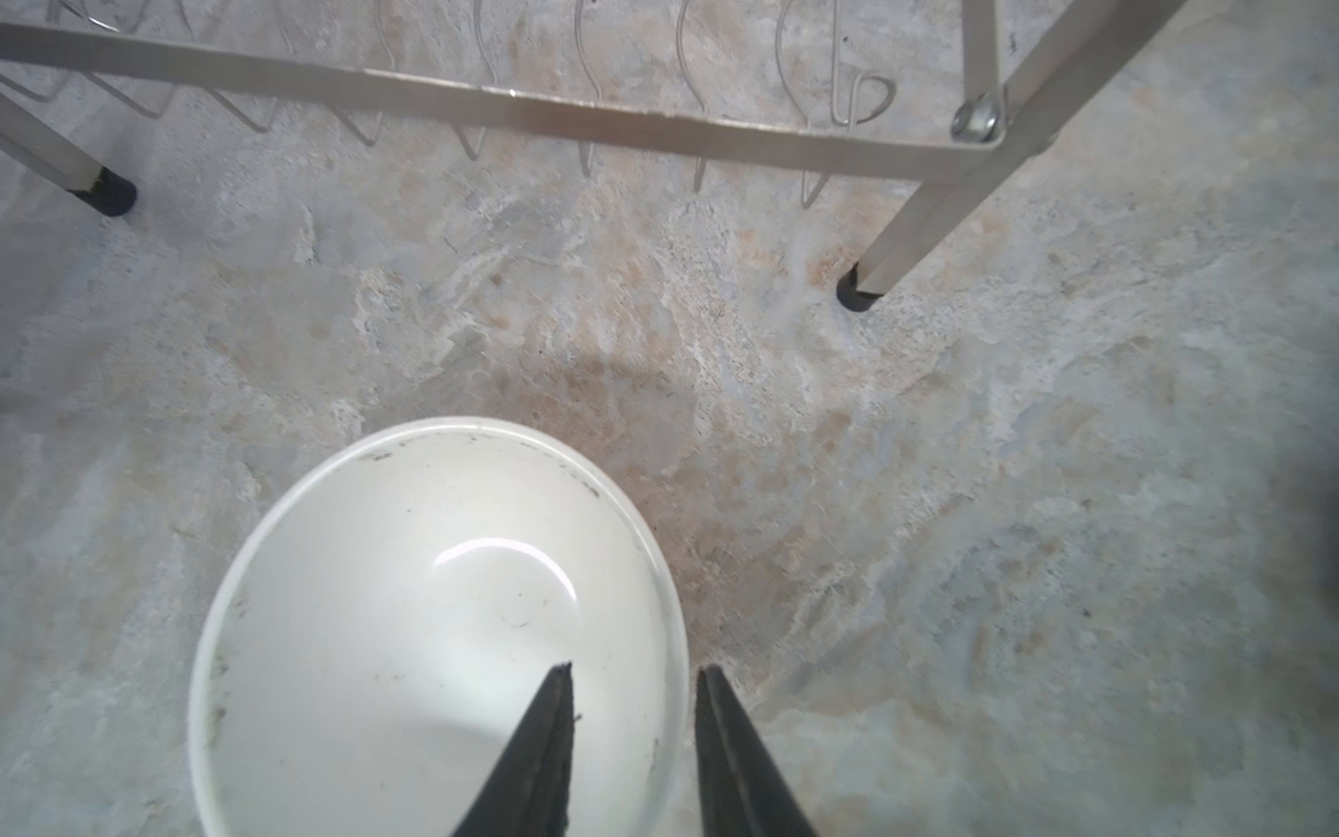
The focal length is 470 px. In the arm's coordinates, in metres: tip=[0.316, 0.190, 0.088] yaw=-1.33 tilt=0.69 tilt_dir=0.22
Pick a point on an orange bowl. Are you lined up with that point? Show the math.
Orange bowl: at (434, 616)
Where the gripper would land if lowered straight down: (624, 617)
Error right in the image ≈ -0.063 m
Error up in the image ≈ 0.002 m
Image right, in the arm's axes = (cos(yaw), sin(yaw)) = (cos(-1.33), sin(-1.33)) = (0.238, -0.971)
Image up, in the arm's axes = (-sin(yaw), cos(yaw)) = (0.971, 0.238)
Move = error right × image right + error up × image up = -0.063 × (0.238, -0.971) + 0.002 × (0.971, 0.238) = (-0.013, 0.062) m
New position = tip + move = (0.316, 0.190) + (-0.013, 0.062) = (0.303, 0.252) m
Distance to move = √((-0.013)² + 0.062²) = 0.063 m
Lined up (within 0.02 m)? 0.063 ≥ 0.02, so no
